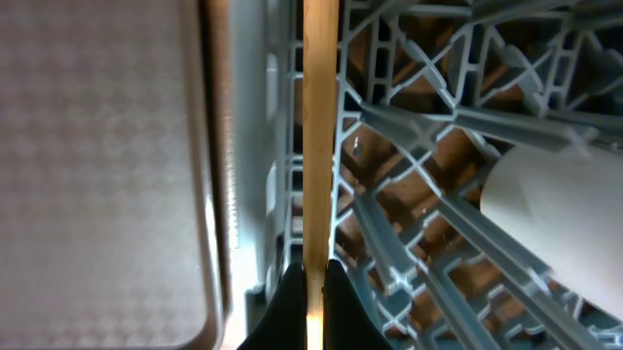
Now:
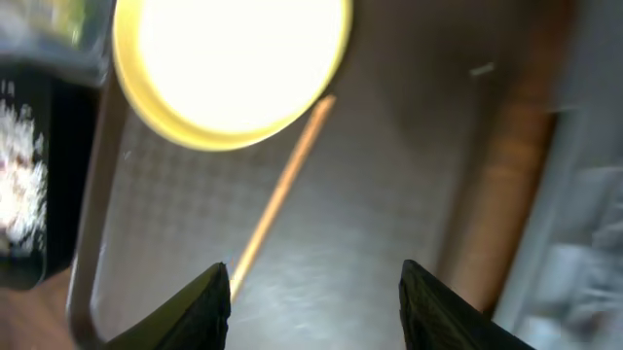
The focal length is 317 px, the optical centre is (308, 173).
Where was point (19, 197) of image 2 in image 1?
out of view
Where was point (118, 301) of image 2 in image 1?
out of view
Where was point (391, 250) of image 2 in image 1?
[140, 138]
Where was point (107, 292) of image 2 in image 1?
out of view
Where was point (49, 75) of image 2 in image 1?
out of view
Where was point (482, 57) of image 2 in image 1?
out of view
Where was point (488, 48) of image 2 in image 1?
out of view
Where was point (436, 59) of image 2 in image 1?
out of view
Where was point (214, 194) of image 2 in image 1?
out of view
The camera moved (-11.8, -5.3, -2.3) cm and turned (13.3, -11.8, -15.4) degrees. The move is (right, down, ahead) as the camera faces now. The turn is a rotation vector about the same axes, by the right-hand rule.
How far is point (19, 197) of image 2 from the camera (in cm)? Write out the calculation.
In image 1: out of view, so can't triangulate
Depth ≈ 29.5 cm
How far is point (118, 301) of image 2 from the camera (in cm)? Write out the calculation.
In image 1: out of view, so can't triangulate
Depth ≈ 28.2 cm
